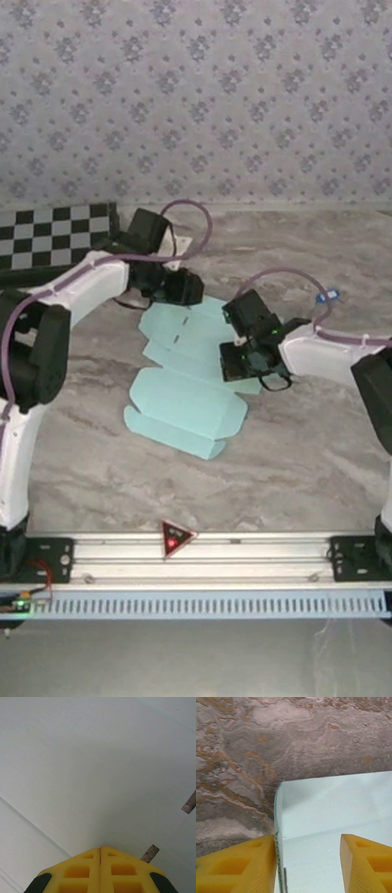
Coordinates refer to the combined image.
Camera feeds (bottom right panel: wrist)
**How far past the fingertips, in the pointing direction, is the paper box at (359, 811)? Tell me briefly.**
5.7 cm from the fingertips.

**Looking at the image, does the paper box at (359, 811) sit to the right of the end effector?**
Yes

